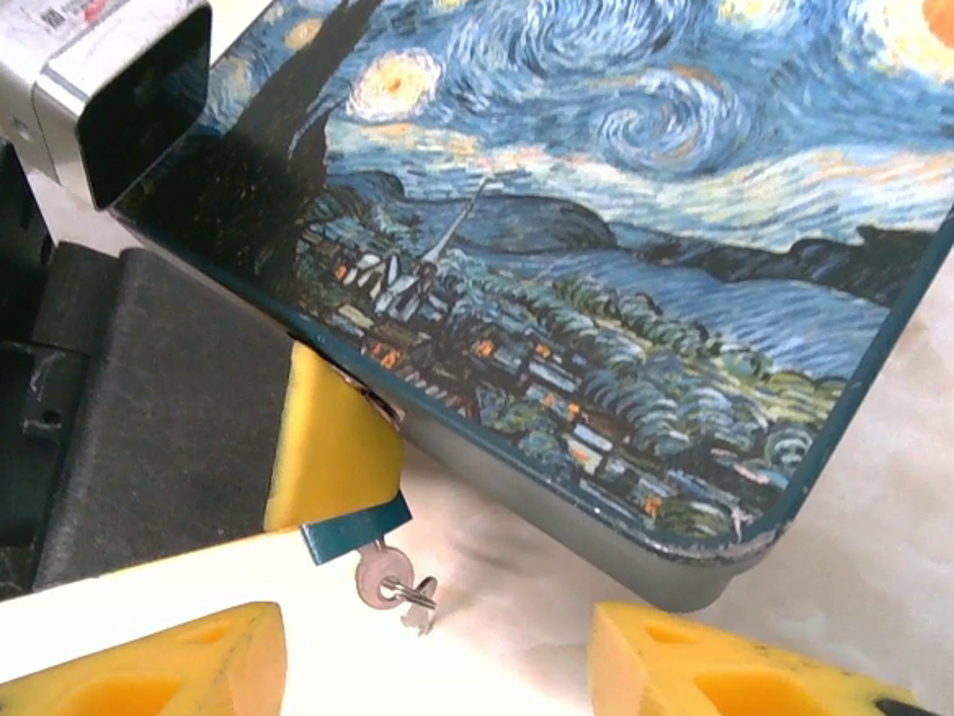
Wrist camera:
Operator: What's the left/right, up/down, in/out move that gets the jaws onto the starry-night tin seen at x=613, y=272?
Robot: 1.3 in to the right, then 1.6 in up, then 1.7 in forward
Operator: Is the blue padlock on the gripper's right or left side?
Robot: Left
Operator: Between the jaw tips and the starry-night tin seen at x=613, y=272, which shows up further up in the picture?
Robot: The starry-night tin seen at x=613, y=272
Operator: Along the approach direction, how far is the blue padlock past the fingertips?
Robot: 1.6 in
